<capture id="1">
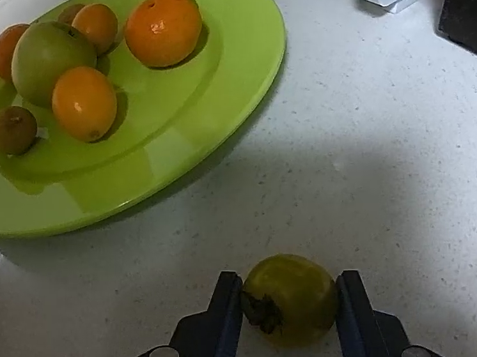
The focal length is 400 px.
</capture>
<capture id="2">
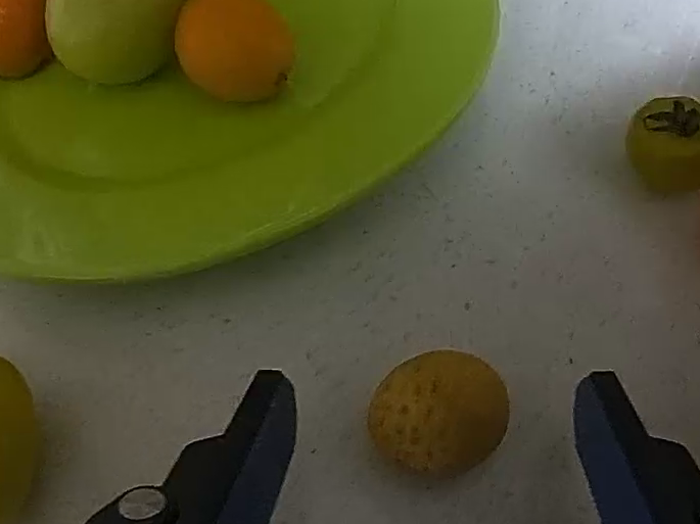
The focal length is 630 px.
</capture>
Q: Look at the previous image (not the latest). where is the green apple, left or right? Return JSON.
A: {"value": "left"}
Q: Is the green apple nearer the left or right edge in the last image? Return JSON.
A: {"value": "left"}
